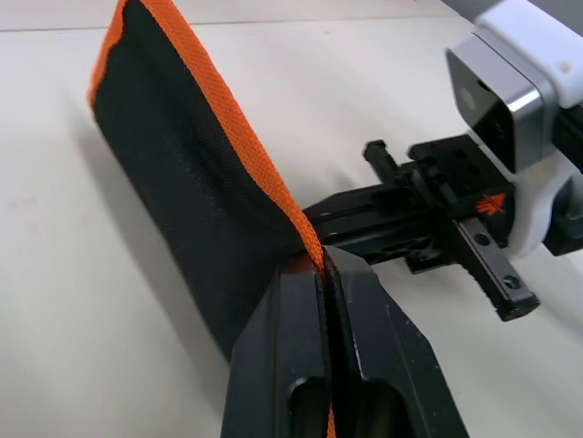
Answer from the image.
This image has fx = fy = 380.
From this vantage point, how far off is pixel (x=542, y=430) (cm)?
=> I'd say 17.9 centimeters.
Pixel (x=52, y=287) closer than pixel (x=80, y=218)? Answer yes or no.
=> Yes
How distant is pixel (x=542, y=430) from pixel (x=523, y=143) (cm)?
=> About 14.0 centimeters, straight-line.
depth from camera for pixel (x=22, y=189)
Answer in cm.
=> Approximately 16.0 centimeters.
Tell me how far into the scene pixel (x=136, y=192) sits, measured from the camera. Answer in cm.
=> Roughly 17.5 centimeters from the viewpoint.
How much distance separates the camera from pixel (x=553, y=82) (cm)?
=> Close to 11.8 centimeters.
